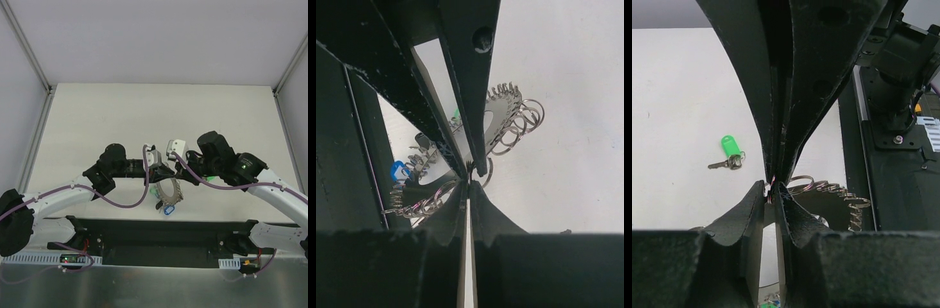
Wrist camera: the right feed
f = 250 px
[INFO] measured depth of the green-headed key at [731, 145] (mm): 400
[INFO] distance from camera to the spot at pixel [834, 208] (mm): 184
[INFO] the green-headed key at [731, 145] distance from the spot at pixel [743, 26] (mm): 326
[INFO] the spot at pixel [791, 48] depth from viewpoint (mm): 92
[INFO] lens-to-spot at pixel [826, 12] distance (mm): 71
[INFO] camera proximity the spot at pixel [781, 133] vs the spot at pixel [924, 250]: spot at pixel [924, 250]
